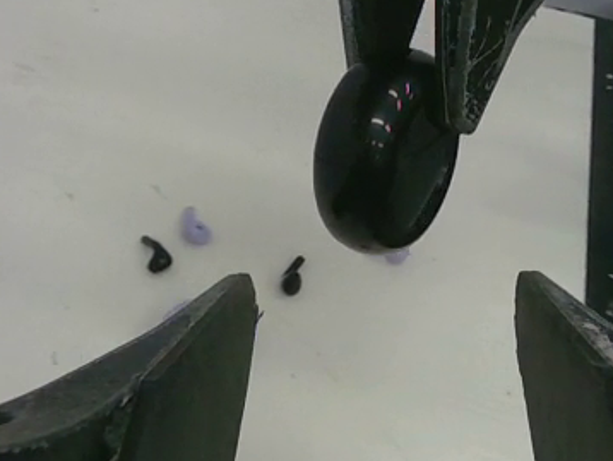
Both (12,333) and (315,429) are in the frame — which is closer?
(315,429)

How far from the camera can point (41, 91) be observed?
550mm

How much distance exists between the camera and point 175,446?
96 millimetres

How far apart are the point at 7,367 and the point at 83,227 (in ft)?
0.343

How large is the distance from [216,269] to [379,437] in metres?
0.151

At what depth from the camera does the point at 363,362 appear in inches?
16.10

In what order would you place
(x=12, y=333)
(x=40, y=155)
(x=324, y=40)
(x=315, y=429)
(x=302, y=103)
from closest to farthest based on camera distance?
(x=315, y=429), (x=12, y=333), (x=40, y=155), (x=302, y=103), (x=324, y=40)

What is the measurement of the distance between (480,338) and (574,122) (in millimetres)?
242

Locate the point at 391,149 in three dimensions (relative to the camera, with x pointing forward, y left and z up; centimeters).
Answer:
(13.9, -1.8, 1.7)

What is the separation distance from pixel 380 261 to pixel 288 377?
0.105 metres

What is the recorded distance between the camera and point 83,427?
7.4 centimetres

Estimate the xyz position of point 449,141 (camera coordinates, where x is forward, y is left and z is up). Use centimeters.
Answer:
(15.5, -3.4, 2.1)

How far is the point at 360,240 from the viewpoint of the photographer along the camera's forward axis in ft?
0.485

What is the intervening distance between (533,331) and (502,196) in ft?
1.287

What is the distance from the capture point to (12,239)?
18.12 inches

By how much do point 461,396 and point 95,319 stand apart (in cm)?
22.5

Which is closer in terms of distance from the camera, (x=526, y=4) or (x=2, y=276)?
(x=526, y=4)

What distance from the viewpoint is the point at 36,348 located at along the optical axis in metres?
0.411

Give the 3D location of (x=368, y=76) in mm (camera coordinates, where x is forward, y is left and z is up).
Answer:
(145, -14, 34)

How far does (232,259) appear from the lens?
45.4 cm

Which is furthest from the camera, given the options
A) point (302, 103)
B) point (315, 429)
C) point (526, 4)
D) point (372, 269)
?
point (302, 103)

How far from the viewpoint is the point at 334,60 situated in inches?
23.28

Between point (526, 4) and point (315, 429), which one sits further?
point (315, 429)
